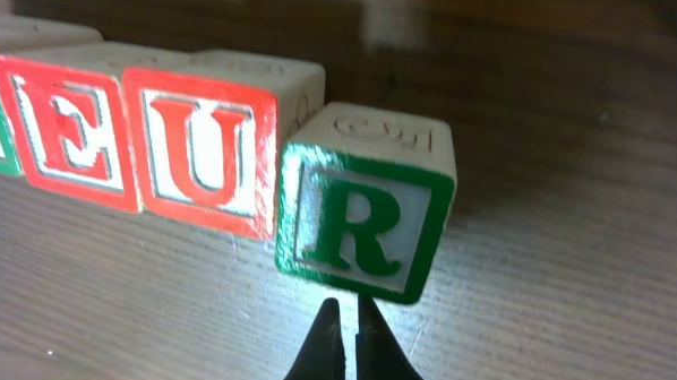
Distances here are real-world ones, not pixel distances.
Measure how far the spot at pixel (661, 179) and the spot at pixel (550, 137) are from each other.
2.5 cm
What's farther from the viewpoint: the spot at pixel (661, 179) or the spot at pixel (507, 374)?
The spot at pixel (507, 374)
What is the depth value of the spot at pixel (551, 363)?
10.7 cm
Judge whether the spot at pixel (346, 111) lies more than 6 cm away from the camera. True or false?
True
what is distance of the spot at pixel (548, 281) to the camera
9.5 cm
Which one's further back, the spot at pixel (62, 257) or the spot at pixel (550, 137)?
The spot at pixel (62, 257)
